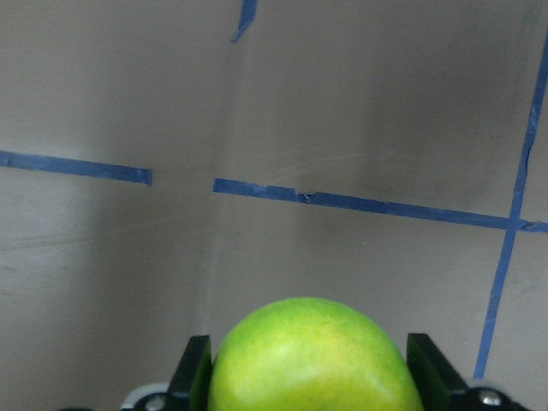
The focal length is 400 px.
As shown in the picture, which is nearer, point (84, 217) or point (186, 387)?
point (186, 387)

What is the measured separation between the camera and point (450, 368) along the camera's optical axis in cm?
12.3

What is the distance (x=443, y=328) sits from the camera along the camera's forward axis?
0.339m

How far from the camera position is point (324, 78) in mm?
291

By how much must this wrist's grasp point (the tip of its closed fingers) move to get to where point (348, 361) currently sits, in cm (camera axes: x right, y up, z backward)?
(1.2, 0.5, 2.5)

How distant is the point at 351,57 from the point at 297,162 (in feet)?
0.283

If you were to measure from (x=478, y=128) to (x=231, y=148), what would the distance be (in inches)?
7.81

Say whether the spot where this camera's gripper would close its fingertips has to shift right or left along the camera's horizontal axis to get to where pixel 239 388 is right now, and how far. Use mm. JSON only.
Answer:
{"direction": "left", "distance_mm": 25}

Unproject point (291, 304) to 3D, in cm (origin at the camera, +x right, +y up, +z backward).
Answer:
(0.6, -3.9, -15.9)

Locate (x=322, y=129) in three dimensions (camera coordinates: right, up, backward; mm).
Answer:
(34, 58, -296)

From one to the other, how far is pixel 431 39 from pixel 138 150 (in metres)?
0.232

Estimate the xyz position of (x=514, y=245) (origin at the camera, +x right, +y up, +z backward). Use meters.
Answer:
(0.205, -0.033, -0.341)

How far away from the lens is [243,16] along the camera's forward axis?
274 mm

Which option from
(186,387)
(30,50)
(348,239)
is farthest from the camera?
(348,239)

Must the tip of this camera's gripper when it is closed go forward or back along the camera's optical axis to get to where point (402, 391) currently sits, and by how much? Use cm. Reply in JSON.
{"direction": "back", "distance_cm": 2.8}

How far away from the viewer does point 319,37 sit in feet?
0.938

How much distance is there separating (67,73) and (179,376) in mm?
224

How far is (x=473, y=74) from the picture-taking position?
1.022ft

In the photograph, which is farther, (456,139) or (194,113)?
(456,139)

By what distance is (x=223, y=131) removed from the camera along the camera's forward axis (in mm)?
283

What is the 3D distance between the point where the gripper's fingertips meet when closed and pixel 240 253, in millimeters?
145

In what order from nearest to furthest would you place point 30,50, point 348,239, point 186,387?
point 186,387, point 30,50, point 348,239

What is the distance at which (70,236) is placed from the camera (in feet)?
0.899

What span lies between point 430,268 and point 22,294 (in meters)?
0.308

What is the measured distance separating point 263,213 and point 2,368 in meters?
0.214

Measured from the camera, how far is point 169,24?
266 mm

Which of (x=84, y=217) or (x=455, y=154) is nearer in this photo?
(x=84, y=217)
